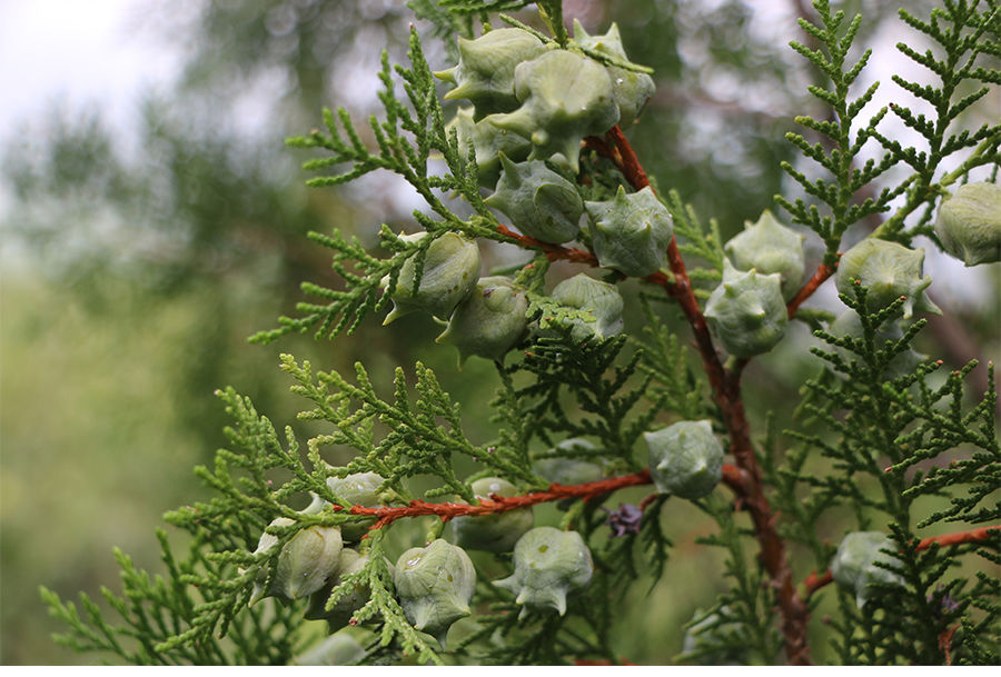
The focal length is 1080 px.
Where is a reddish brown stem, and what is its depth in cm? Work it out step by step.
Pixel: (734, 429)
Edge pixels: (614, 127), (805, 660)
Span in pixels = sqrt((805 - 614)^2 + (660 - 127)^2) = 566 px
True span: about 11.5 cm
Distance from the camera = focal length * true span / span in pixels = 1080 * 11.5 / 566 = 21.9 cm
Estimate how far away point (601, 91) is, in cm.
16.9
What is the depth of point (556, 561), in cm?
18.3
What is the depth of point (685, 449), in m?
0.190
